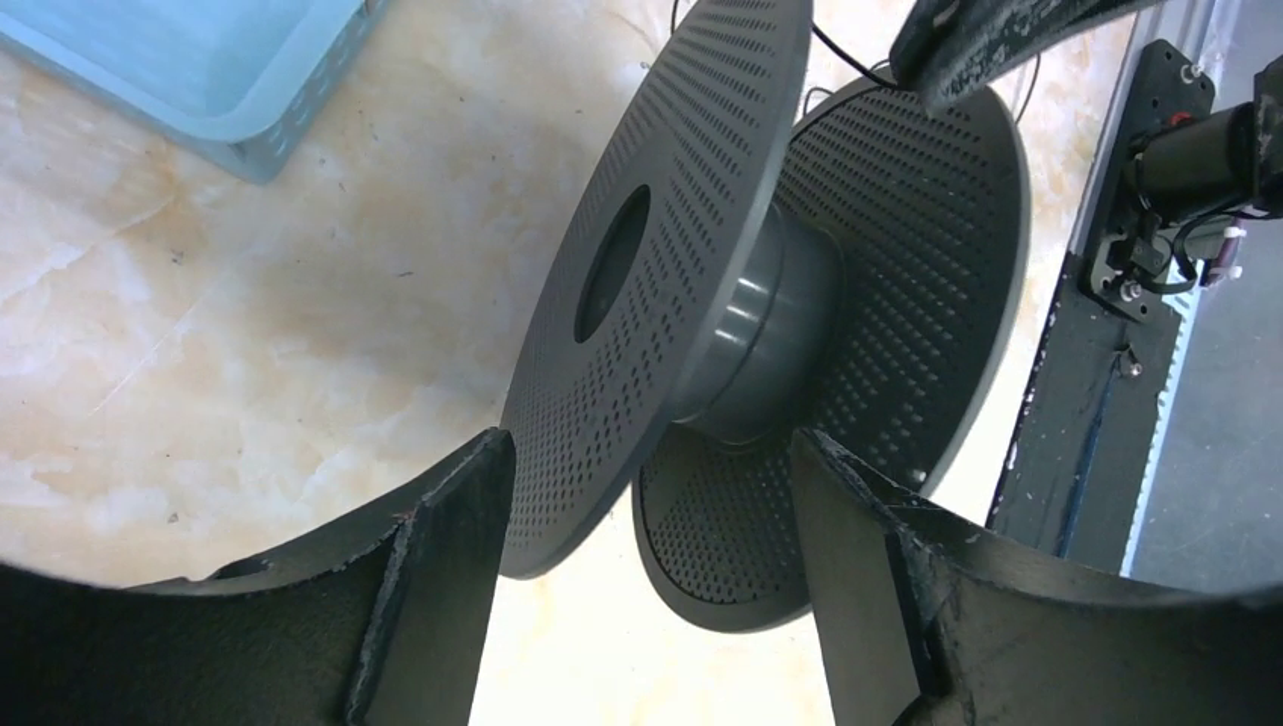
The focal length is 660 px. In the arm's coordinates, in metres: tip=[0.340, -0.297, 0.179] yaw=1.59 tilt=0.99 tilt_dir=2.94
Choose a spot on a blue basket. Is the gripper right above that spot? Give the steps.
Blue basket: at (224, 68)
Spot straight below the gripper: (540, 432)
Error right in the picture: about -0.130 m
Error up in the picture: about 0.145 m
Picture right, in the arm's axes = (cos(yaw), sin(yaw)) = (cos(1.59), sin(1.59)) = (-0.019, 1.000)
Picture up, in the arm's axes = (-sin(yaw), cos(yaw)) = (-1.000, -0.019)
Move = error right * picture right + error up * picture up = -0.130 * (-0.019, 1.000) + 0.145 * (-1.000, -0.019) = (-0.143, -0.133) m
Target = tip + move = (0.340, -0.297) + (-0.143, -0.133) = (0.197, -0.430) m
Length of the move = sqrt((-0.143)^2 + (-0.133)^2) = 0.195 m
Lined up (within 0.02 m)? 0.195 >= 0.02, so no
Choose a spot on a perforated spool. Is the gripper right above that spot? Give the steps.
Perforated spool: at (902, 180)
Spot straight below the gripper: (540, 432)
Error right in the picture: about 0.075 m
Error up in the picture: about 0.073 m
Picture right, in the arm's axes = (cos(yaw), sin(yaw)) = (cos(1.59), sin(1.59)) = (-0.019, 1.000)
Picture up, in the arm's axes = (-sin(yaw), cos(yaw)) = (-1.000, -0.019)
Move = error right * picture right + error up * picture up = 0.075 * (-0.019, 1.000) + 0.073 * (-1.000, -0.019) = (-0.074, 0.074) m
Target = tip + move = (0.340, -0.297) + (-0.074, 0.074) = (0.266, -0.223) m
Length of the move = sqrt((-0.074)^2 + 0.074^2) = 0.105 m
Lined up (within 0.02 m)? 0.105 >= 0.02, so no
